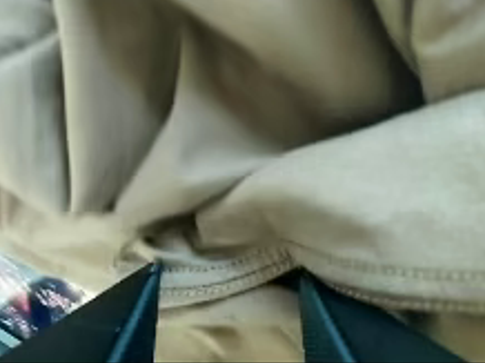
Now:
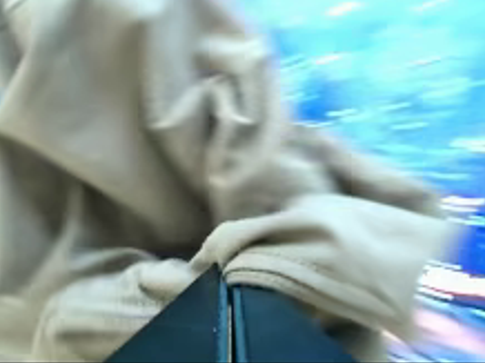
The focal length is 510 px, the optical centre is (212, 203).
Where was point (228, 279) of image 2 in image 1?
moved
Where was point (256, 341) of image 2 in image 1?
on the gripper
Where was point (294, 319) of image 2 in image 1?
on the gripper
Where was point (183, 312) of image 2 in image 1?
on the gripper
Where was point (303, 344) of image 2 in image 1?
on the gripper
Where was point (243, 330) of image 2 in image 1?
on the gripper
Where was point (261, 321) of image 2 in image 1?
on the gripper
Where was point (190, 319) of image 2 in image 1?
on the gripper
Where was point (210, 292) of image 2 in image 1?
on the gripper
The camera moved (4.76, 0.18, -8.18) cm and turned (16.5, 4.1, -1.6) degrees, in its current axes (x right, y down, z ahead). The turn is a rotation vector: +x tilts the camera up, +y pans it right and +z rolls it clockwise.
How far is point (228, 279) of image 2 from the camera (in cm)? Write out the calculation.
Same point in image 1: it moved, so can't triangulate
Estimated depth: about 14.9 cm
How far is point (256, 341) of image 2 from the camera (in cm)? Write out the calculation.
Same point in image 1: it moves with the camera, so can't triangulate
Estimated depth: about 11.2 cm
